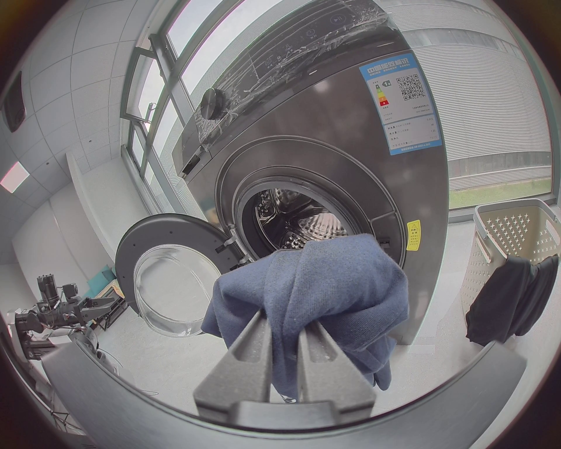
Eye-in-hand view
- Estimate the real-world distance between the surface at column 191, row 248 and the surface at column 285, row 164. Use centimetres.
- about 34.3 cm
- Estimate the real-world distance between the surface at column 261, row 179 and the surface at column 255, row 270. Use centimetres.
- about 21.8 cm
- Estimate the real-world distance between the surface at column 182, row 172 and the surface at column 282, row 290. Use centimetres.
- about 47.3 cm
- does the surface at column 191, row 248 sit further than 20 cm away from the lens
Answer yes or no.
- yes
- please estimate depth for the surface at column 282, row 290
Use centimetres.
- about 7.3 cm
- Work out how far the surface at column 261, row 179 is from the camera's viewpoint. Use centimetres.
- about 27.6 cm
